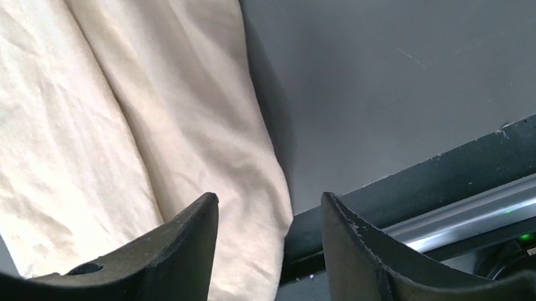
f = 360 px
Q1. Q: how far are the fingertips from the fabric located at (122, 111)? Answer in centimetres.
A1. 10.4cm, roughly.

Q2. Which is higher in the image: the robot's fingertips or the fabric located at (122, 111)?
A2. In the image, the fabric located at (122, 111) appears higher than the robot's fingertips.

